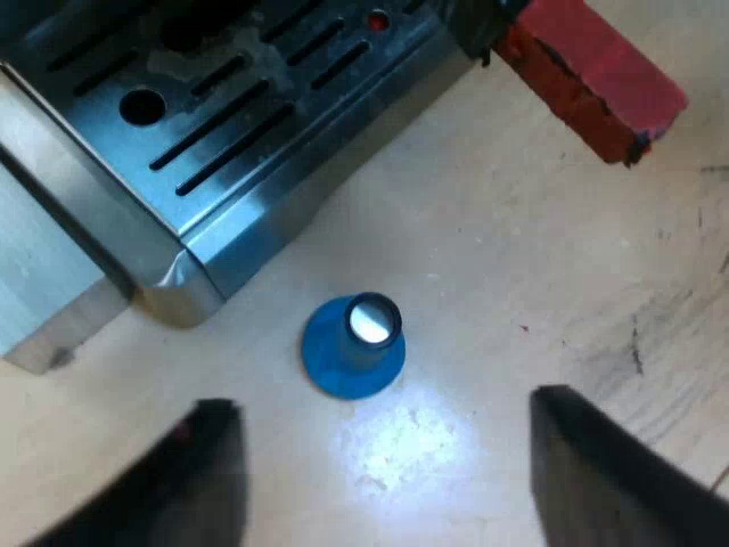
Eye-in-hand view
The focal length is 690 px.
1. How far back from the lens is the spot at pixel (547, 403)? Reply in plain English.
That's 107 millimetres.
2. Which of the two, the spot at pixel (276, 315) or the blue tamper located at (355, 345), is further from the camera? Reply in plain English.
the spot at pixel (276, 315)
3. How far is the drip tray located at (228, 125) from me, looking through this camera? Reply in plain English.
303 millimetres, roughly.
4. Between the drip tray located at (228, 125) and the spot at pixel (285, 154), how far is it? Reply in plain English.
They're about 27 millimetres apart.
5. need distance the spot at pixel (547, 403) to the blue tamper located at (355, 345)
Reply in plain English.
About 174 millimetres.
